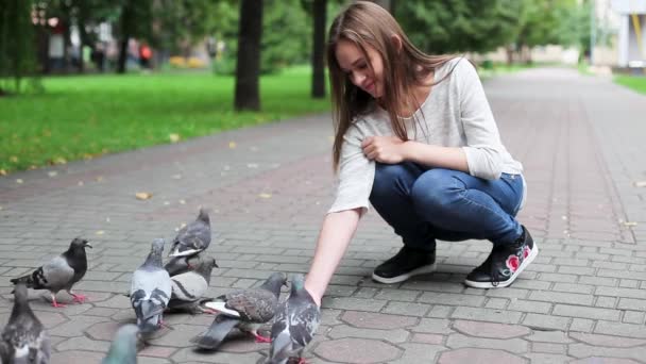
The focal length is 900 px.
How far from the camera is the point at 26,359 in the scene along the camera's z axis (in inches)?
126

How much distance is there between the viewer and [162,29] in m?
50.6

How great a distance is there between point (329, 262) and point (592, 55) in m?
78.1

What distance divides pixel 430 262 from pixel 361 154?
943 millimetres

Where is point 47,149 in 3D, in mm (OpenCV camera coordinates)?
(-3629, -427, 11883)

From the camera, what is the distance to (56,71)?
154 ft

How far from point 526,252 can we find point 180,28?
48.7 meters

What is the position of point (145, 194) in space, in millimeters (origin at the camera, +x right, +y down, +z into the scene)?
(-1623, 111, 8234)

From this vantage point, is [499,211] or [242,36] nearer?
[499,211]

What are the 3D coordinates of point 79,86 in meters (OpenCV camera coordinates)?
(-8.50, -3.31, 31.45)

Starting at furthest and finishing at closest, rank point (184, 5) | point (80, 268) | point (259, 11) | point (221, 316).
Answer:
1. point (184, 5)
2. point (259, 11)
3. point (80, 268)
4. point (221, 316)

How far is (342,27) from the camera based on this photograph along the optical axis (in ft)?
13.8

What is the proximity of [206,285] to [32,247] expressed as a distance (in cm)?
218

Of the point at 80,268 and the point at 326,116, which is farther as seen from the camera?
the point at 326,116

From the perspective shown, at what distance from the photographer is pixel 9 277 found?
518cm

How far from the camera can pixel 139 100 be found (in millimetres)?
23281

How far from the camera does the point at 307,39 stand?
5506cm

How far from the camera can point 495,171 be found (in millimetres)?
4547

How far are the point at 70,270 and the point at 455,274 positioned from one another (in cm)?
217

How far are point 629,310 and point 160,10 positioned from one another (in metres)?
46.4

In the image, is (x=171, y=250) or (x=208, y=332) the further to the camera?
(x=171, y=250)

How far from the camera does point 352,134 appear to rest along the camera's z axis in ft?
15.3

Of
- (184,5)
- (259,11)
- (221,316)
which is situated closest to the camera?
(221,316)
